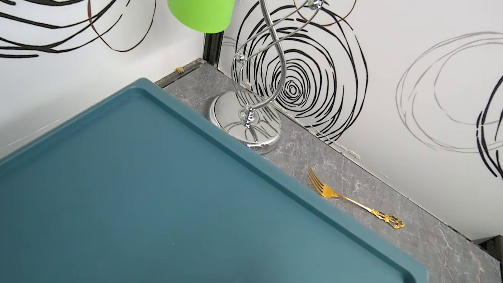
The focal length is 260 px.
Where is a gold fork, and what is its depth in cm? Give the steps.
Location: (398, 223)
Edges: (309, 178), (398, 228)
Size in pixels = sqrt((398 - 309)**2 + (228 - 178)**2) = 102 px
Actual size ~ 18.2 cm
Depth = focal length * actual size / size in pixels = 260 * 18.2 / 102 = 46.4 cm
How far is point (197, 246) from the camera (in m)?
0.12
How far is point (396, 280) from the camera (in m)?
0.14
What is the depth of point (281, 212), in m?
0.14
